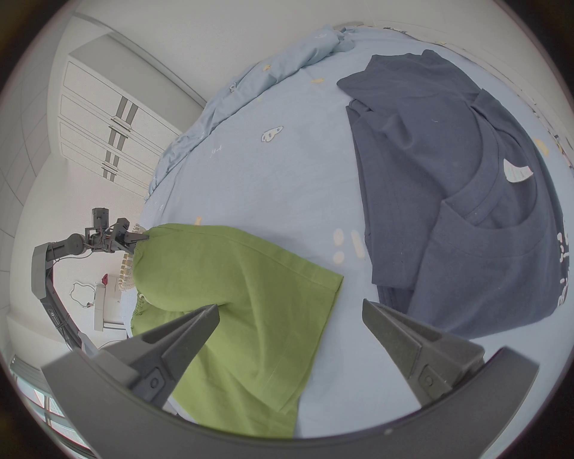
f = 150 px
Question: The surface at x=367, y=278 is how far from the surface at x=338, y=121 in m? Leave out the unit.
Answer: 0.213

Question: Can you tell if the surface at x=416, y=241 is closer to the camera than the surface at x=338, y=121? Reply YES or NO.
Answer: YES

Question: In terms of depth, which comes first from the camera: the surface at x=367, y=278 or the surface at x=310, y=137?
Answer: surface at x=367, y=278

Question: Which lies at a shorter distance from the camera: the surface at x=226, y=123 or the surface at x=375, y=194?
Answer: surface at x=375, y=194

